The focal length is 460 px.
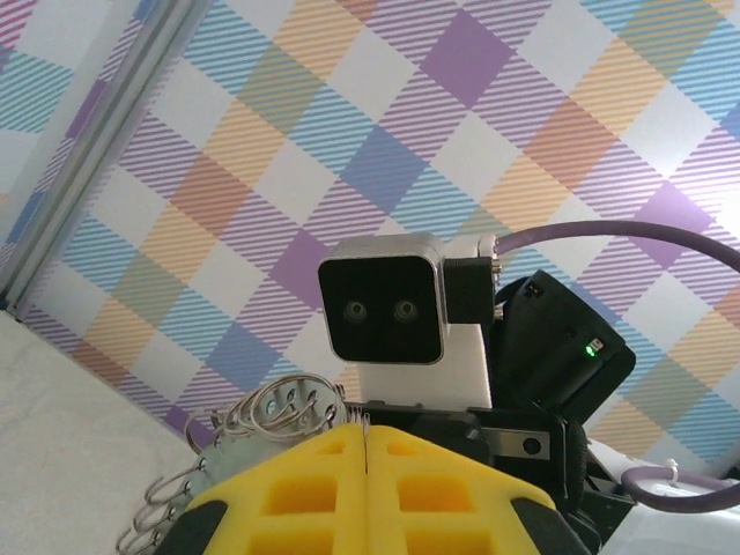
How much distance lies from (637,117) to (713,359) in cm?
36.1

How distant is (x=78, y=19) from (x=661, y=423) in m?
0.917

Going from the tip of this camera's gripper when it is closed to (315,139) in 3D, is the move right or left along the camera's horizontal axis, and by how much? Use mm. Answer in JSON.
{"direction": "left", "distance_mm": 67}

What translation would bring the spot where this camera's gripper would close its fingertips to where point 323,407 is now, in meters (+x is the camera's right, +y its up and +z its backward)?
(-0.016, -0.013, -0.077)

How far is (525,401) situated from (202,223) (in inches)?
21.77

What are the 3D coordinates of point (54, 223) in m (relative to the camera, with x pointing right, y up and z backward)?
(-0.438, 0.078, -0.638)

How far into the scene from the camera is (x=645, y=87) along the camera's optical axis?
1.870 feet

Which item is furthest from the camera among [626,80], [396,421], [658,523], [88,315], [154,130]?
[88,315]

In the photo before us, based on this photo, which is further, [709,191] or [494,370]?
[709,191]

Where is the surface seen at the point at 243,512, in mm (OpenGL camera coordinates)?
(-16, -32, -61)

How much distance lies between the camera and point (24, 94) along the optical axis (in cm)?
48.5

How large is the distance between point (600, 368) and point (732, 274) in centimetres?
55.6

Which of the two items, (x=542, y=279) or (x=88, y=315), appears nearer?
(x=542, y=279)

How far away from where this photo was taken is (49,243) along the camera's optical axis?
649 mm

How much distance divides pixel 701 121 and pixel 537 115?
207 millimetres

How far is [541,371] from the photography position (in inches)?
8.58

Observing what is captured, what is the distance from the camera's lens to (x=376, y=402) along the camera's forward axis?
18.4 centimetres

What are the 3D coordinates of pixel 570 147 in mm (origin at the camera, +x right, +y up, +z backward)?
(273, 173, -594)

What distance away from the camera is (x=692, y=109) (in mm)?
572

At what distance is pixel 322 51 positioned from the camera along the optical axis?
592mm

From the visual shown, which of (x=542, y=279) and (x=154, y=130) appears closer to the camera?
(x=542, y=279)

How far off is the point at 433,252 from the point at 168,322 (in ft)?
2.068

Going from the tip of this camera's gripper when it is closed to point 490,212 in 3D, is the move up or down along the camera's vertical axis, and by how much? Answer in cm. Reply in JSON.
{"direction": "up", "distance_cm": 12.7}

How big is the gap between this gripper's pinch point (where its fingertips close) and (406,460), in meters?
0.020

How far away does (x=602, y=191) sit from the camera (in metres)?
0.604

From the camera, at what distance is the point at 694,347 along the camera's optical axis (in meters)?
0.642

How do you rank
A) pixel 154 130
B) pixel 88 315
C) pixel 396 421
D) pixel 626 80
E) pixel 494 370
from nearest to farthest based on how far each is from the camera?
pixel 396 421 → pixel 494 370 → pixel 626 80 → pixel 154 130 → pixel 88 315
